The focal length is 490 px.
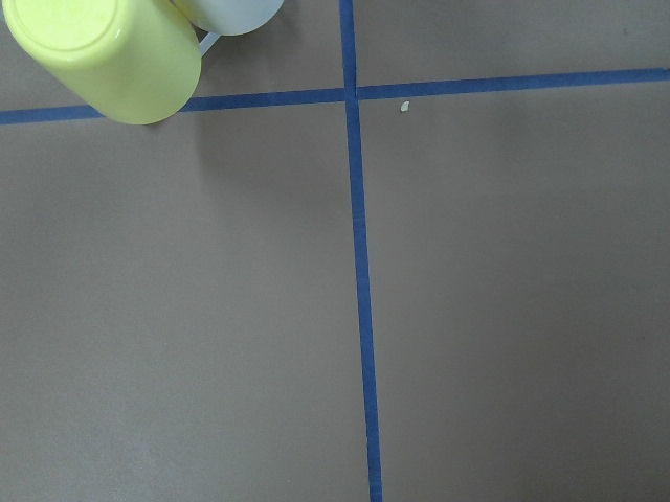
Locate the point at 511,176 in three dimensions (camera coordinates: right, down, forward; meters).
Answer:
(0.132, -0.058, 0.366)

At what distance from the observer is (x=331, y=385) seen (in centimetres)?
37.6

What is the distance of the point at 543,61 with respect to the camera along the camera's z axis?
1.181ft

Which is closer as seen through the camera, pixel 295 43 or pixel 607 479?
pixel 295 43

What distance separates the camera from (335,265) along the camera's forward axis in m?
0.37

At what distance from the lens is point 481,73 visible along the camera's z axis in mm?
360

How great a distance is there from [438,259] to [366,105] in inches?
5.03

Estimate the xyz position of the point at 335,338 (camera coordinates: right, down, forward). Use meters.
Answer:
(0.000, 0.065, 0.374)

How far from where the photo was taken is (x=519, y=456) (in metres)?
0.38

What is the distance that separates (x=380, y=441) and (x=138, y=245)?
0.24 m

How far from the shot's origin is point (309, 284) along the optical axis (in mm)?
371

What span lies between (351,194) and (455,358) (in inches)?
5.89

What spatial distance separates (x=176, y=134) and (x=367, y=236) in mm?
162

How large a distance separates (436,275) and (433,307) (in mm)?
25

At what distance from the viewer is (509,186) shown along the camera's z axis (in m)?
0.37

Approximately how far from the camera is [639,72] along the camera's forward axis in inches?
14.20

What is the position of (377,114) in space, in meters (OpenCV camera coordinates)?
(0.031, -0.104, 0.362)

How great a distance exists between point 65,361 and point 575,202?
0.41 m

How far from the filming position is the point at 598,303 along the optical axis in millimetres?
373

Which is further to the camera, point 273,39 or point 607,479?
point 607,479
